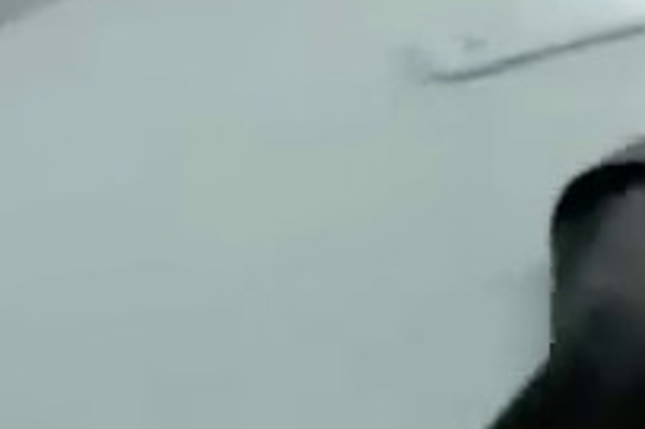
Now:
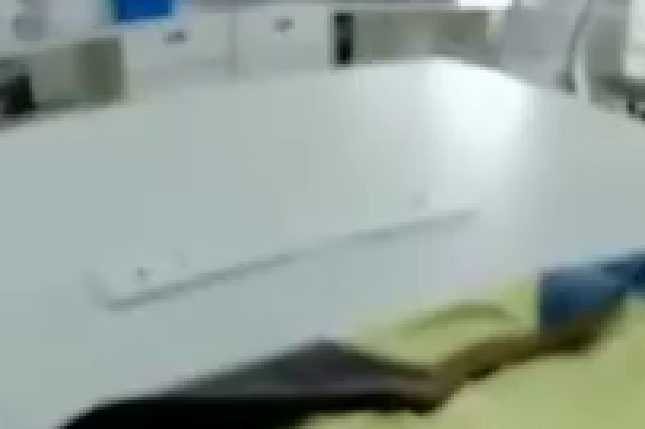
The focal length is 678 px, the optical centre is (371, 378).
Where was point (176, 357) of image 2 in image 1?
[561, 136]
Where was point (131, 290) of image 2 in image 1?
[462, 63]
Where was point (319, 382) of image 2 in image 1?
out of view
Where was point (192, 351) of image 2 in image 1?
[579, 128]
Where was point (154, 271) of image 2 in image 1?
[475, 41]
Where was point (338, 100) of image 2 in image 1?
out of view
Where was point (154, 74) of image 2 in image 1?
out of view
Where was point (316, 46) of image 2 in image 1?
out of view
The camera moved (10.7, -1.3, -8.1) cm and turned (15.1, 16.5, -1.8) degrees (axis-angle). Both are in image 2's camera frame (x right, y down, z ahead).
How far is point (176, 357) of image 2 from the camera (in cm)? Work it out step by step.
Match in image 1: (561, 136)
Lens distortion: too large to triangulate
Depth by eye ≈ 35.8 cm
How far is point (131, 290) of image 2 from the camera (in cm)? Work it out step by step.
Match in image 1: (462, 63)
Lens distortion: too large to triangulate
Depth by eye ≈ 41.3 cm
